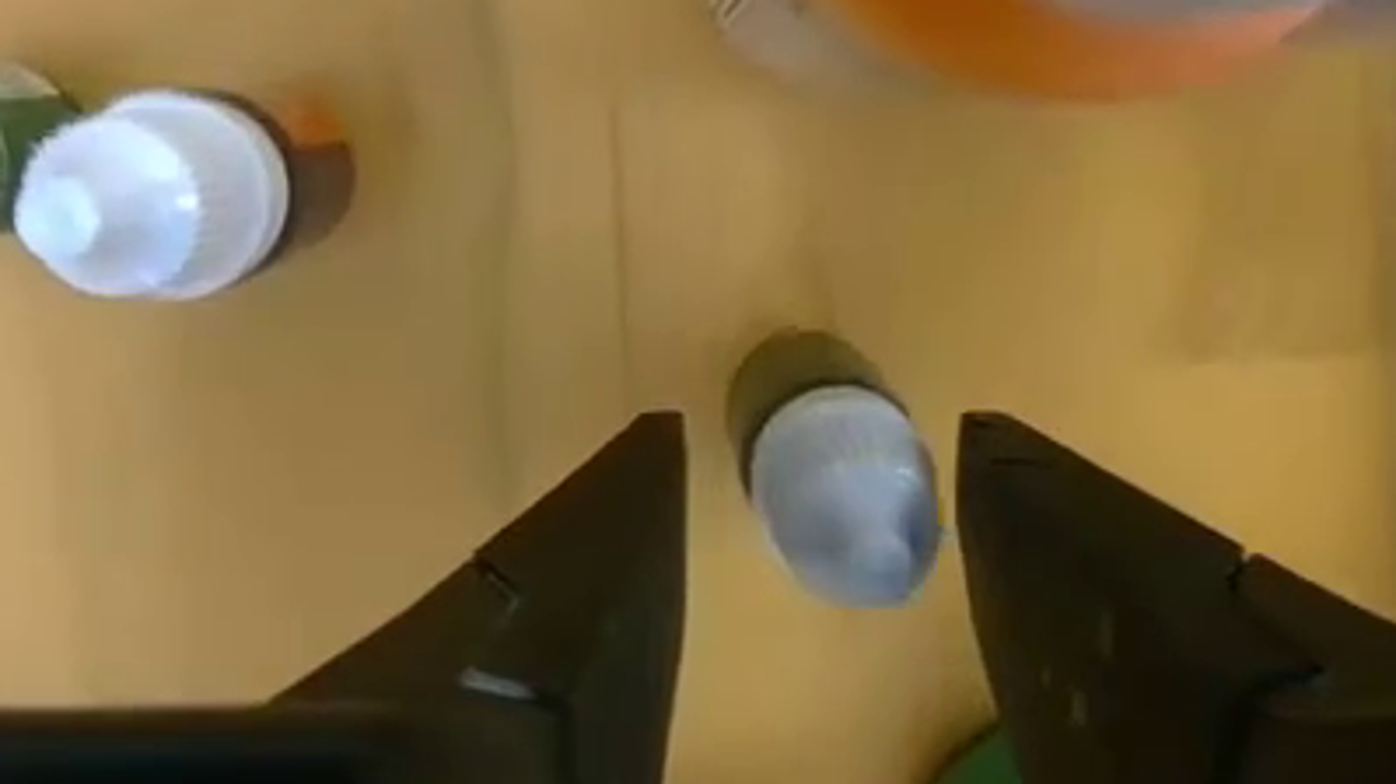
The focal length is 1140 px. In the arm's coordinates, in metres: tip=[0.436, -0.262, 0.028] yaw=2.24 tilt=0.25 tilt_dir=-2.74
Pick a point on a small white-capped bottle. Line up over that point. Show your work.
Small white-capped bottle: pixel (837, 467)
Spot straight below the gripper: (843, 472)
Offset right in the image ≈ -0.003 m
Offset up in the image ≈ 0.003 m
Image right, in the arm's axes = (cos(yaw), sin(yaw)) = (cos(2.24), sin(2.24)) = (-0.620, 0.784)
Image up, in the arm's axes = (-sin(yaw), cos(yaw)) = (-0.784, -0.620)
Move = offset right · image right + offset up · image up = -0.003 · (-0.620, 0.784) + 0.003 · (-0.784, -0.620) = (0.000, -0.004) m
Goal = tip + move = (0.436, -0.262) + (0.000, -0.004) = (0.436, -0.266) m
Distance to move = √(0.000² + (-0.004)²) = 0.004 m
Lined up already (within 0.02 m)? 0.004 < 0.02, so yes
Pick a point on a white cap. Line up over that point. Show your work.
White cap: pixel (155, 194)
Spot straight below the gripper: (843, 472)
Offset right in the image ≈ -0.057 m
Offset up in the image ≈ 0.027 m
Image right, in the arm's axes = (cos(yaw), sin(yaw)) = (cos(2.24), sin(2.24)) = (-0.620, 0.784)
Image up, in the arm's axes = (-sin(yaw), cos(yaw)) = (-0.784, -0.620)
Move = offset right · image right + offset up · image up = -0.057 · (-0.620, 0.784) + 0.027 · (-0.784, -0.620) = (0.014, -0.061) m
Goal = tip + move = (0.436, -0.262) + (0.014, -0.061) = (0.450, -0.323) m
Distance to move = √(0.014² + (-0.061)²) = 0.063 m
Lined up already (within 0.02 m)? 0.063 ≥ 0.02, so no
